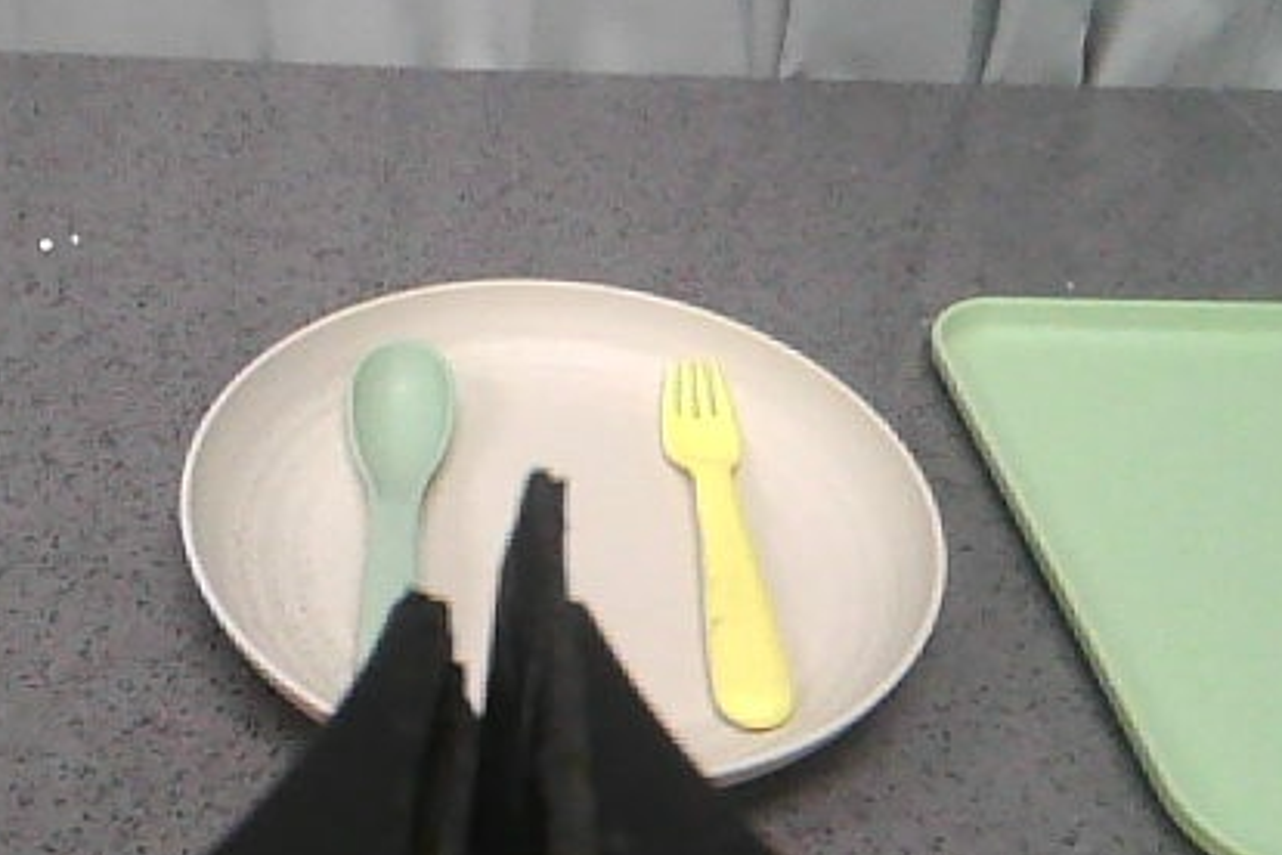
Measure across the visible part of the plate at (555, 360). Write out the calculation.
Actual span: about 22.4 cm
Edges: (186, 456), (941, 577)
Span in the image = sqrt((941 - 186)^2 + (577 - 456)^2) = 765 px
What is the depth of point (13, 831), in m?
0.378
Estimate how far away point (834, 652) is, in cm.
43.8
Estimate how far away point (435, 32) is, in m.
0.761
